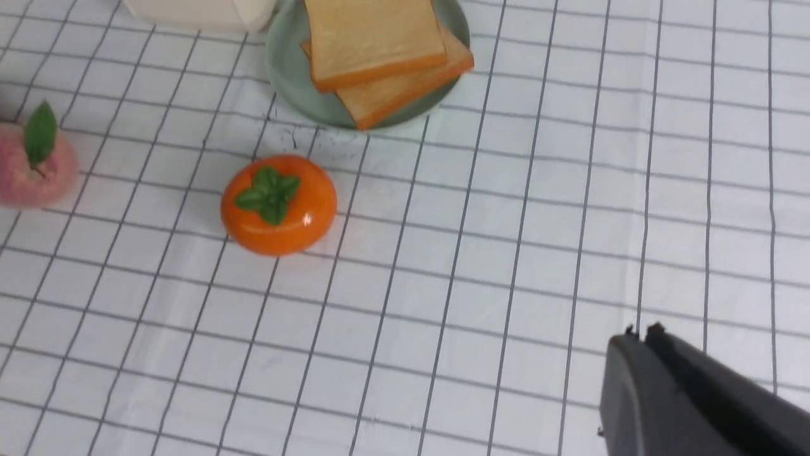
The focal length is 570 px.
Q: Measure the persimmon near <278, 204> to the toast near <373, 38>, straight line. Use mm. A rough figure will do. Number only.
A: 169
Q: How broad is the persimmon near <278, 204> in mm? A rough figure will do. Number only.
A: 87
